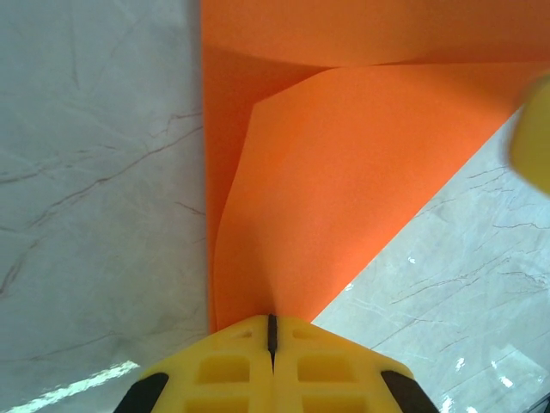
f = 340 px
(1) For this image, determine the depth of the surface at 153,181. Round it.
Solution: 6 cm
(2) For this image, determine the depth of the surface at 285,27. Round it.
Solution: 6 cm
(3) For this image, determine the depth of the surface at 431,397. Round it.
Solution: 17 cm
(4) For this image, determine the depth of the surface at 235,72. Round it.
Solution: 6 cm
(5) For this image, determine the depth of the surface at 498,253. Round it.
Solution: 14 cm
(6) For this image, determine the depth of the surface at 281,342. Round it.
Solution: 7 cm
